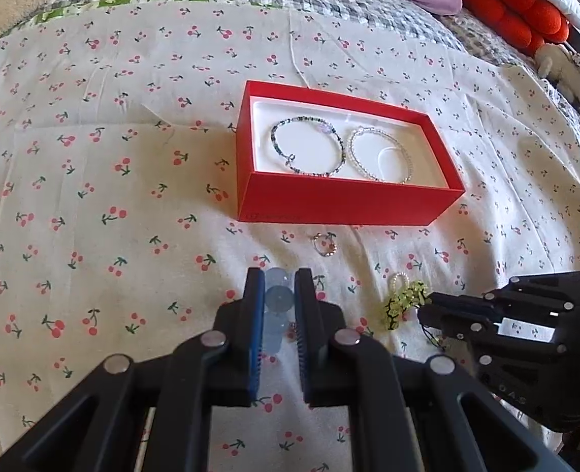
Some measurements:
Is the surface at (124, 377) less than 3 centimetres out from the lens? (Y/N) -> N
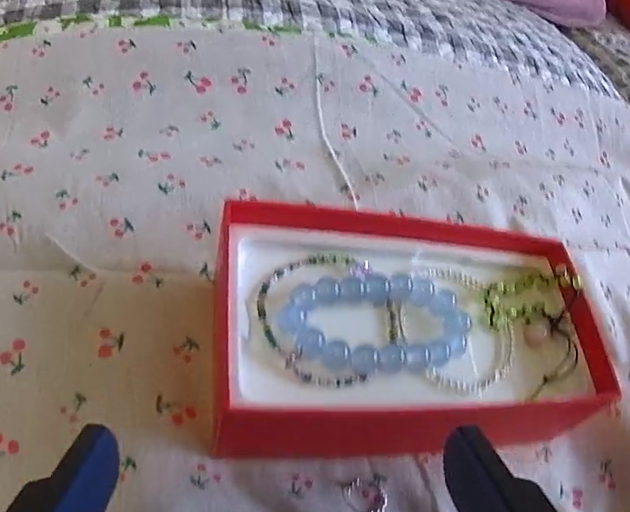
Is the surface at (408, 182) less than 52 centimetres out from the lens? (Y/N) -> Y
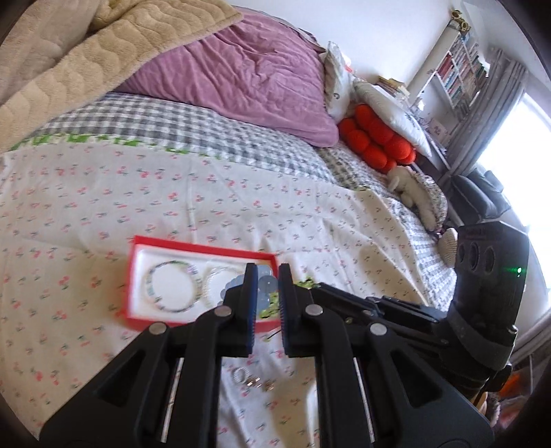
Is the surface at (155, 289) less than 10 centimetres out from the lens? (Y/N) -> N
